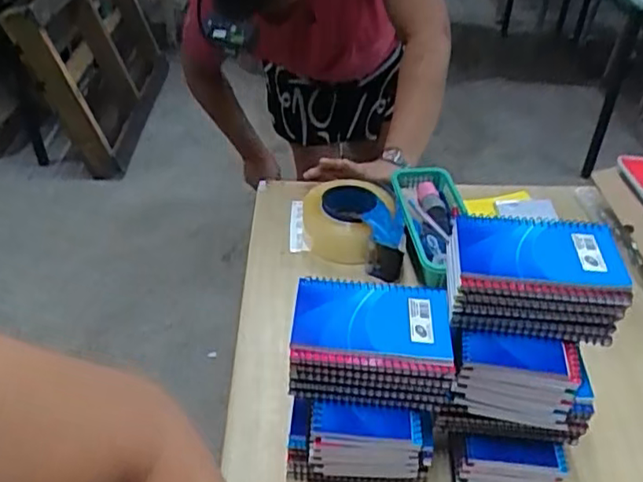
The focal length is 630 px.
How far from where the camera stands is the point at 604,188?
978 mm

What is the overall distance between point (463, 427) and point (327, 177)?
52.4 centimetres

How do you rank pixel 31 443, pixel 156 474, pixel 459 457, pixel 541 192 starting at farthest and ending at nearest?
pixel 541 192, pixel 459 457, pixel 156 474, pixel 31 443

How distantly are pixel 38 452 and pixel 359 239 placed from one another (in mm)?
605

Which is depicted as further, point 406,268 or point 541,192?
point 541,192

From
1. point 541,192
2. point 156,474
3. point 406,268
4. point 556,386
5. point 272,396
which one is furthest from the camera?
point 541,192

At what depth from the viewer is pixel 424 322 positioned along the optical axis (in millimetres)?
533

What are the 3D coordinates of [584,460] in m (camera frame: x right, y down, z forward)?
(0.256, 0.214, 0.609)

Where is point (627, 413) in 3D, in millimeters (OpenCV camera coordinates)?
(323, 182, 661)

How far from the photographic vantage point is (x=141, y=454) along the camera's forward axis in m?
0.302

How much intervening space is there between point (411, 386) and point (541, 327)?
0.382 ft

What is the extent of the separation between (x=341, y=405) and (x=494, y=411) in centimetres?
12.9

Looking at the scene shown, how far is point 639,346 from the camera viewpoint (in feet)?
2.394

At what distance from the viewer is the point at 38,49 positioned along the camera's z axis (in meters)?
2.434

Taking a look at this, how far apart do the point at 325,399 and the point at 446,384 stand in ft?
0.337

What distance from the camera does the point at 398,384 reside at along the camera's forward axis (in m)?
0.506

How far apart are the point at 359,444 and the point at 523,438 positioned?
16.6cm

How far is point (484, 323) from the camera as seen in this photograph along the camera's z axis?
0.517 metres

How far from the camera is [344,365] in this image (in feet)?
1.640

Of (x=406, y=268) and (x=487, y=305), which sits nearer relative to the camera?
(x=487, y=305)

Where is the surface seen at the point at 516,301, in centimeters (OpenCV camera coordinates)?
(15.4, 4.8, 49.5)

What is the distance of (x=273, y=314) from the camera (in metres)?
0.809
